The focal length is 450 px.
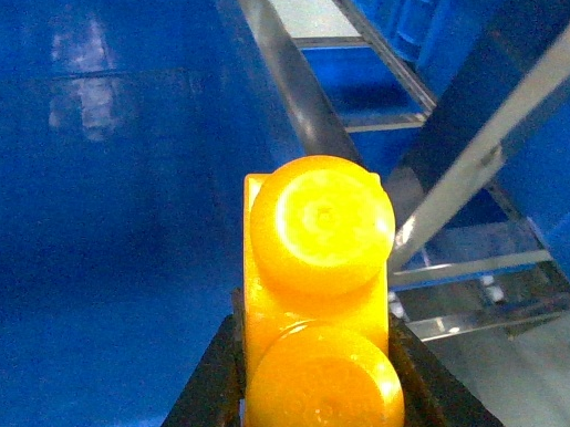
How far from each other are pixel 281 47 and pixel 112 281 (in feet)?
1.298

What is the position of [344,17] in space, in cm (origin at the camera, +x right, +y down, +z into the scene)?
(11.1, -36.7, 85.0)

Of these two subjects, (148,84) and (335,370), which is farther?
(148,84)

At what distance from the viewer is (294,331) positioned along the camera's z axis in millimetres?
79

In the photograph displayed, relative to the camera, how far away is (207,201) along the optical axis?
0.414 meters

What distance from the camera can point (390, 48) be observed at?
2.214ft

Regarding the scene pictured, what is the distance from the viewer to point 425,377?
7.5cm

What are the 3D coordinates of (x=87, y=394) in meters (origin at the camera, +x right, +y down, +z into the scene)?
(-0.137, 0.127, 0.300)

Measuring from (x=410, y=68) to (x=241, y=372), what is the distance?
64.1 cm

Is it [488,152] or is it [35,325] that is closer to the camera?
[488,152]

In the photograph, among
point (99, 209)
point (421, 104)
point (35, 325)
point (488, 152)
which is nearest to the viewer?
point (488, 152)

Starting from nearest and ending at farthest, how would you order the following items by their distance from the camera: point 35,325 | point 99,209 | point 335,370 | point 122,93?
point 335,370 → point 35,325 → point 99,209 → point 122,93

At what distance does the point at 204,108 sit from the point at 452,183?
0.255 m

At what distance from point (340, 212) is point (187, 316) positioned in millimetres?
292

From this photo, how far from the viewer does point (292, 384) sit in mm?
72

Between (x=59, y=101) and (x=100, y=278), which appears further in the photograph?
(x=59, y=101)

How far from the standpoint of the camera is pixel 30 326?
32.5 centimetres

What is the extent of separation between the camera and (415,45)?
61.8cm

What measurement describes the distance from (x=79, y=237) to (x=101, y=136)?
0.123 metres

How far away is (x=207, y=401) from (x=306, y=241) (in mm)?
30

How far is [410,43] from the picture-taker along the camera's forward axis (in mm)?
627

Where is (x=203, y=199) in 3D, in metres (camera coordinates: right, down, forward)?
(-0.076, -0.013, 0.415)

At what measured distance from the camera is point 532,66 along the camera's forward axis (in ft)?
0.683
